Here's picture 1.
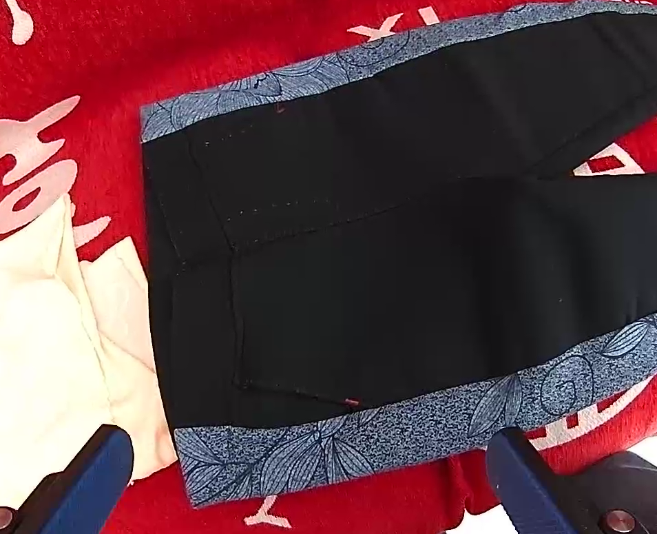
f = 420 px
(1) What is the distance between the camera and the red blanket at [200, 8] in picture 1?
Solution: 13.1 inches
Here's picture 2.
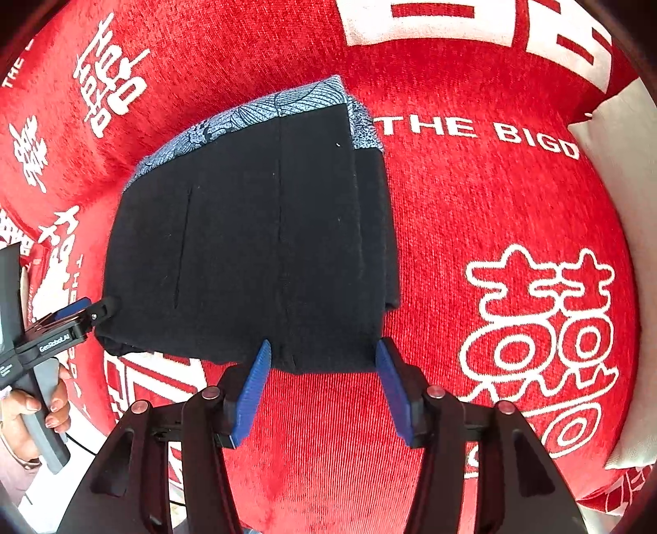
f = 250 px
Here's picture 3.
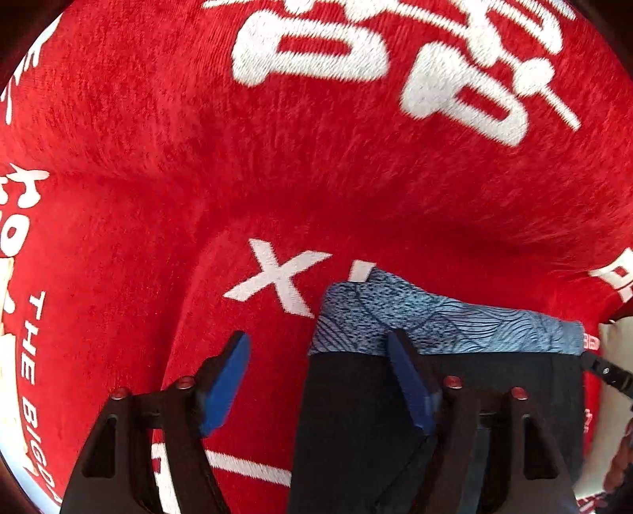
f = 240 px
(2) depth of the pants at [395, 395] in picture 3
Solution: 3.8 inches
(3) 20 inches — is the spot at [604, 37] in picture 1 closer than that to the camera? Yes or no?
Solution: yes
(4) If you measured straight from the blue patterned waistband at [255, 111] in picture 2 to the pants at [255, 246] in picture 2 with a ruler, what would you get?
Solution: 4.1 inches
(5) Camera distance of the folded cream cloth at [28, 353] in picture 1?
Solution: 11.7 inches
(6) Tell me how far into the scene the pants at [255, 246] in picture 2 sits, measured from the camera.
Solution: 5.6 inches
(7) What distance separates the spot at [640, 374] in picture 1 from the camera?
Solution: 9.7 inches
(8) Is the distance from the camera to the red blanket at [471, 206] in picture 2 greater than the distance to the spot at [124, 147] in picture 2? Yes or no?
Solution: no
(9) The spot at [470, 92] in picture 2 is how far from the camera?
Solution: 6.7 inches
